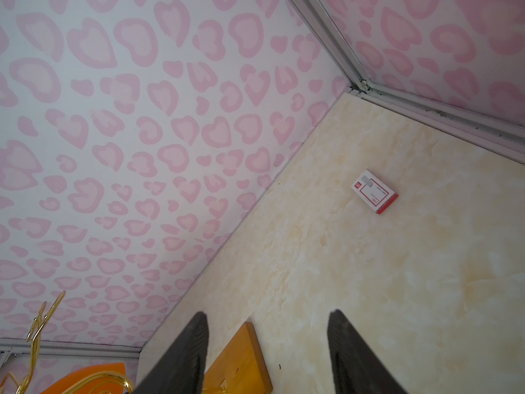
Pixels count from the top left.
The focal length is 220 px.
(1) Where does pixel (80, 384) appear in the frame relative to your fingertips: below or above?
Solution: below
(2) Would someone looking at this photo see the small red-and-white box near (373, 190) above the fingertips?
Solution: yes
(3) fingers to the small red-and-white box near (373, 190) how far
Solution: 32.5 centimetres
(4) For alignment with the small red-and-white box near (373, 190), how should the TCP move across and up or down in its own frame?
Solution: 17.5 centimetres to the right and 6.3 centimetres down
